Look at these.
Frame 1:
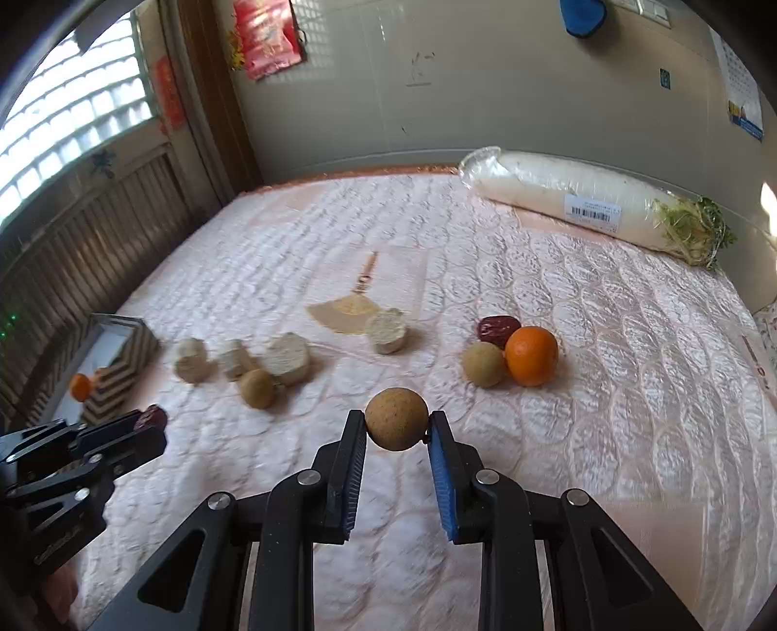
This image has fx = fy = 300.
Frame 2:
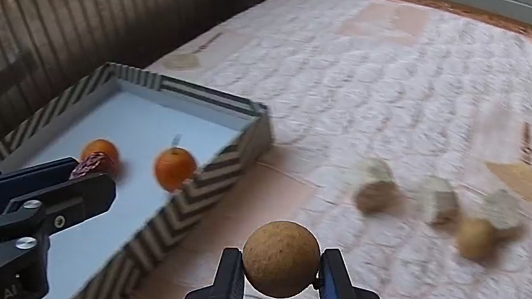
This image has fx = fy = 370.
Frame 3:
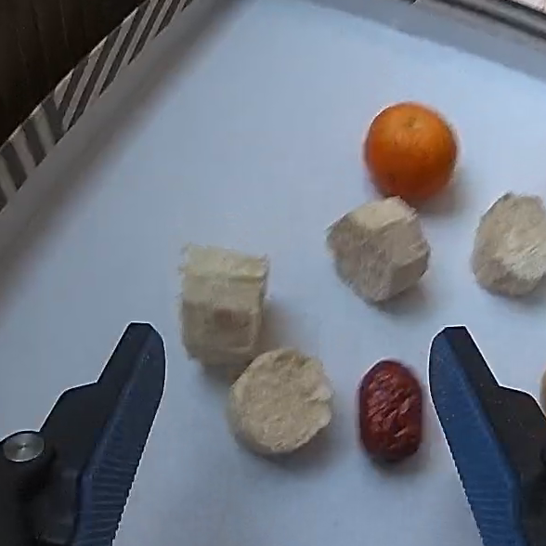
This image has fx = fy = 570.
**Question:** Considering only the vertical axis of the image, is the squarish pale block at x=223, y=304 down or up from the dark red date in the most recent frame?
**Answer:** up

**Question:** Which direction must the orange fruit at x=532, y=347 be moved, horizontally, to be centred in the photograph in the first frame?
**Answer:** left

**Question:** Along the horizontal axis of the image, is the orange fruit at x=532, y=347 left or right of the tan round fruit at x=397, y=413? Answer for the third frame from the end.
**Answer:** right

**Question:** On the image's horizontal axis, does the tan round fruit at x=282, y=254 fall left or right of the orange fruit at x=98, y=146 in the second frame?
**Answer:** right

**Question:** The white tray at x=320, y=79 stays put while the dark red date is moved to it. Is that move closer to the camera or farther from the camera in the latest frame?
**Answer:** farther

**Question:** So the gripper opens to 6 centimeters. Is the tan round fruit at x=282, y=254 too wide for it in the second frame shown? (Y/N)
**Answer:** N

